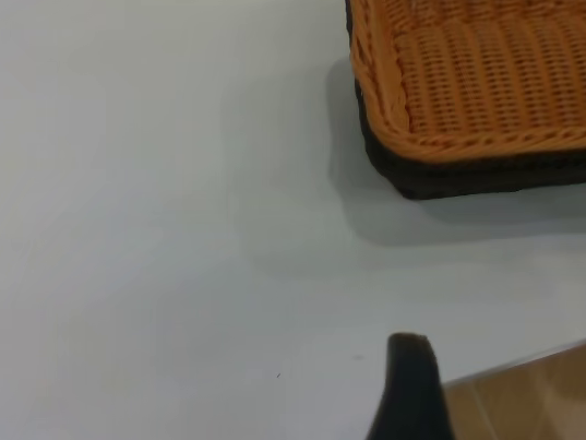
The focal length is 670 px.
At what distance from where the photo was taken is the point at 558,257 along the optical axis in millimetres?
521

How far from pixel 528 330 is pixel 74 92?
0.432 m

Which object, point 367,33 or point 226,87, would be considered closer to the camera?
point 367,33

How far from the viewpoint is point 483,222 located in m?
0.535

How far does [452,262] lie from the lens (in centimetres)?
51.9

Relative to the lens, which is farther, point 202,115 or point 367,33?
point 202,115

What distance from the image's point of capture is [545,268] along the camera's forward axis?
516 millimetres

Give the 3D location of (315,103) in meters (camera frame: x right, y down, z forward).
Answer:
(0.020, -0.104, 0.597)

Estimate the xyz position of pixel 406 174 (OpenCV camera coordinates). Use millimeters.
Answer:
(78, -32, 455)

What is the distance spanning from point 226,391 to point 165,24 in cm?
35.8

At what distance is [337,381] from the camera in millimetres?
479

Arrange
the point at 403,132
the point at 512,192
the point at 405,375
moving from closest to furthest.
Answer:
the point at 405,375 < the point at 403,132 < the point at 512,192

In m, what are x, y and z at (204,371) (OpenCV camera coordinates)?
(-0.063, 0.109, 0.484)

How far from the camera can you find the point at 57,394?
1.571ft

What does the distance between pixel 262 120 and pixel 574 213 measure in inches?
10.76

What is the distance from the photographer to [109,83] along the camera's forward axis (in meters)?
0.611

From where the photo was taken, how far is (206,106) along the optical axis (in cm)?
59.7

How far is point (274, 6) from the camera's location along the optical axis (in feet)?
2.147

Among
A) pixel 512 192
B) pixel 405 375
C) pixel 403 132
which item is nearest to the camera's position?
pixel 405 375

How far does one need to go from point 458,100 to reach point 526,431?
106.5 centimetres

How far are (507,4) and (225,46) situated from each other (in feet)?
0.833

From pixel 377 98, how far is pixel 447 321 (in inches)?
7.05

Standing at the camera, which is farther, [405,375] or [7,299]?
[7,299]
